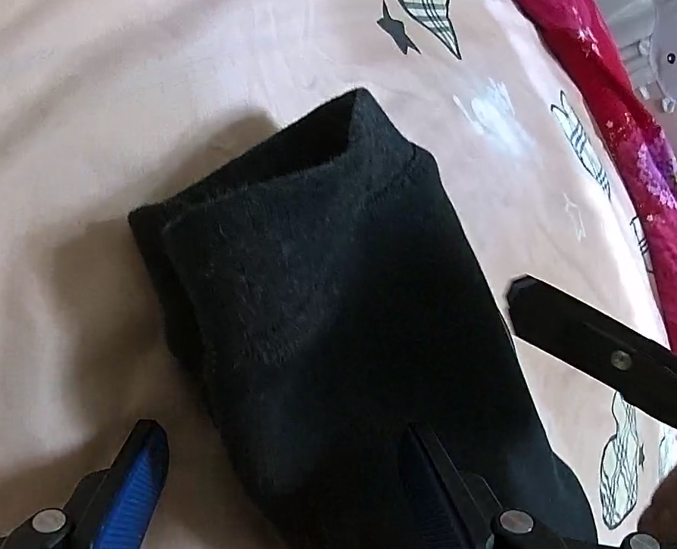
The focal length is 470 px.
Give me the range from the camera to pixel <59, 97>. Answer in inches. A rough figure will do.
5 inches.
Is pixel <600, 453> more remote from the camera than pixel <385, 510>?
Yes.
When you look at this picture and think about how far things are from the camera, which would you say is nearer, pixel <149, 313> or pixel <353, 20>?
Pixel <149, 313>.
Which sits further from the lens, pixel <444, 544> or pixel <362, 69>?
Pixel <362, 69>.
